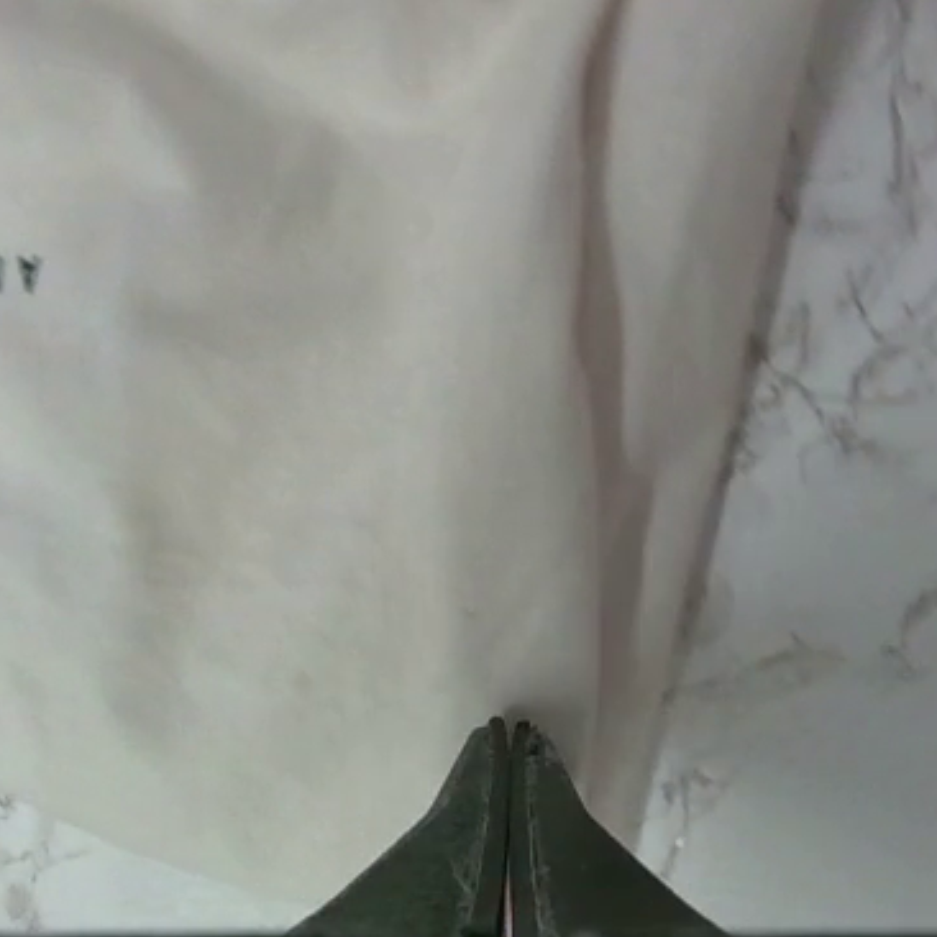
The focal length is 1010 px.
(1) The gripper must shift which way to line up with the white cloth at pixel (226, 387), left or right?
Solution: Left.
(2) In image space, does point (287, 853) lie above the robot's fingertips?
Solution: No.
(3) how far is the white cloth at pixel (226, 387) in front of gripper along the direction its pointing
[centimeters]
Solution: 4.0 centimeters.
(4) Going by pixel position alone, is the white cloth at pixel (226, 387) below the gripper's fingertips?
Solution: No.
